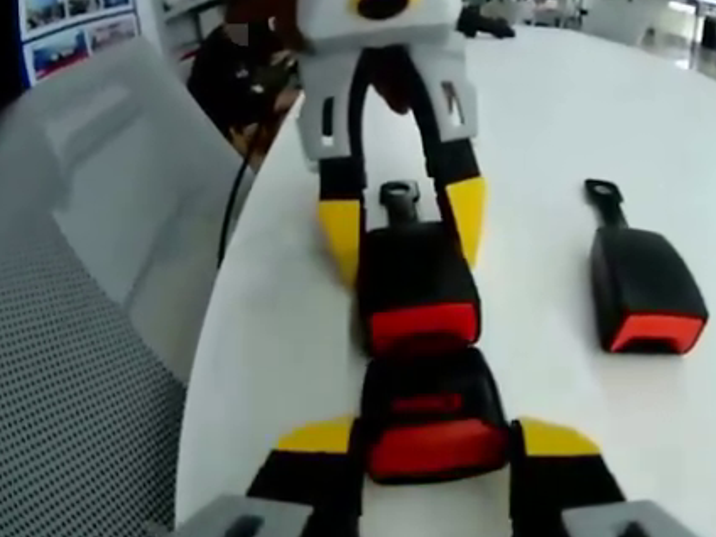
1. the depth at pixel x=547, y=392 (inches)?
5.0 in
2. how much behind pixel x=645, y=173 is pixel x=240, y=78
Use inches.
59.0 in
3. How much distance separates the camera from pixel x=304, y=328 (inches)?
7.1 in
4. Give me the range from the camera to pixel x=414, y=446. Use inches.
4.0 in
